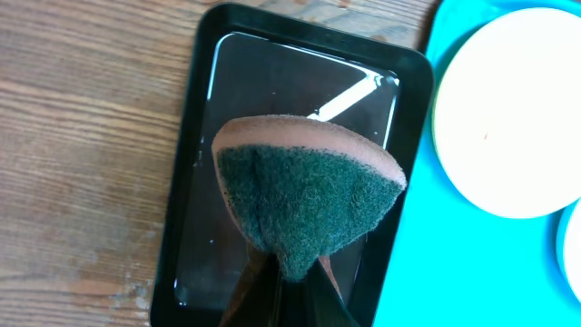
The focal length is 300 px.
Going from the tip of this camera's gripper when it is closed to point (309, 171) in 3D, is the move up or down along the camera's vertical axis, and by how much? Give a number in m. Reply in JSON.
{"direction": "up", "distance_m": 0.032}

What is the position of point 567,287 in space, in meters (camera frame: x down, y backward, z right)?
(0.135, -0.320, 0.302)

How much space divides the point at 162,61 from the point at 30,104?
0.113 meters

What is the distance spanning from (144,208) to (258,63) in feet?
0.536

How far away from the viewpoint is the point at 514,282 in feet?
1.025

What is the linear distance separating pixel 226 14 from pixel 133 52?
0.088 metres

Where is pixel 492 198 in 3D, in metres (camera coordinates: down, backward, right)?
(0.033, -0.285, 0.196)

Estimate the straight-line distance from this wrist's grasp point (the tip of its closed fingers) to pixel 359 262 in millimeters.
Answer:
217

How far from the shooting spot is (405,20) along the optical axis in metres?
0.268

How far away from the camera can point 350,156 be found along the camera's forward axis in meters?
0.077

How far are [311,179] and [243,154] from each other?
19mm

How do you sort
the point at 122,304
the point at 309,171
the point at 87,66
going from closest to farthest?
the point at 309,171
the point at 87,66
the point at 122,304

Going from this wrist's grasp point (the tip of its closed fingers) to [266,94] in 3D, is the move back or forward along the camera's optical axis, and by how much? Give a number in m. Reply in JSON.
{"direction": "forward", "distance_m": 0.165}

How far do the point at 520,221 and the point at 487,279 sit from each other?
2.76 inches

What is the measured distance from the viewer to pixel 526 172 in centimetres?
29.0

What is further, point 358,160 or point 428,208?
point 428,208

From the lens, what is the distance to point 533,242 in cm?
30.9

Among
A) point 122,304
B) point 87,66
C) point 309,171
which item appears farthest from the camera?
point 122,304

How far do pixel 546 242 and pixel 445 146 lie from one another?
16.8 cm

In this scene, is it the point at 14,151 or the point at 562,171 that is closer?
the point at 14,151

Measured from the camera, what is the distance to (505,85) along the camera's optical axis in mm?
277

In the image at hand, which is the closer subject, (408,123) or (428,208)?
(408,123)

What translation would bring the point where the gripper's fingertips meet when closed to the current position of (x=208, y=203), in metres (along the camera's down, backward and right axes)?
(0.002, -0.172, -0.074)

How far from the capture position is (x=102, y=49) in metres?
0.243

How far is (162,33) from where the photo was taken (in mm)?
246

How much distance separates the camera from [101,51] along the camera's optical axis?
0.243m

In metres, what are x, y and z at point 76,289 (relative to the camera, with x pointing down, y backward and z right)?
(0.114, -0.265, -0.196)
